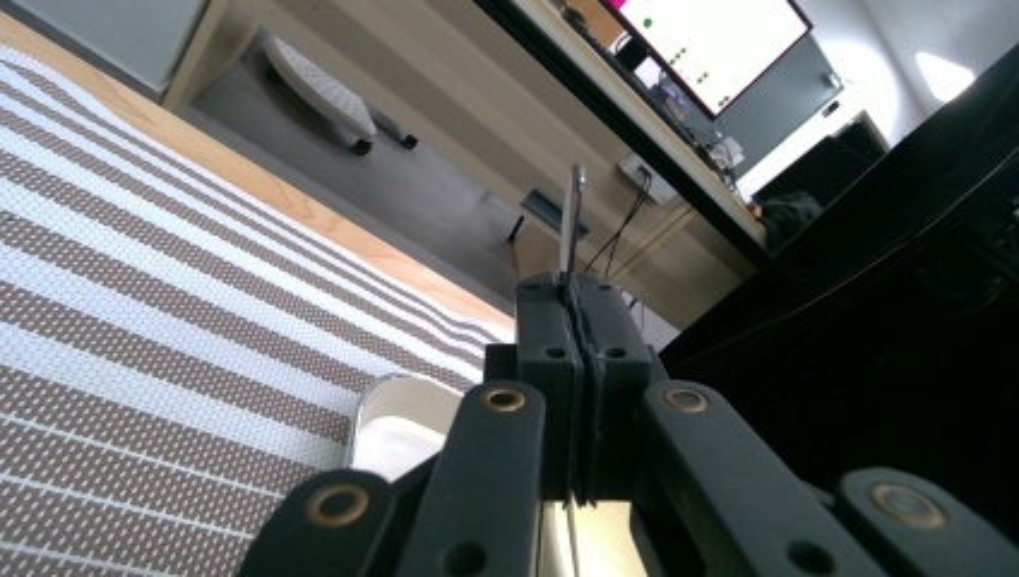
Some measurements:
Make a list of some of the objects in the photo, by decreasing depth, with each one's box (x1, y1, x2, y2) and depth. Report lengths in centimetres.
- computer monitor: [601, 0, 810, 120], 153.8 cm
- white power strip: [618, 154, 678, 204], 131.4 cm
- striped placemat: [0, 46, 512, 575], 15.6 cm

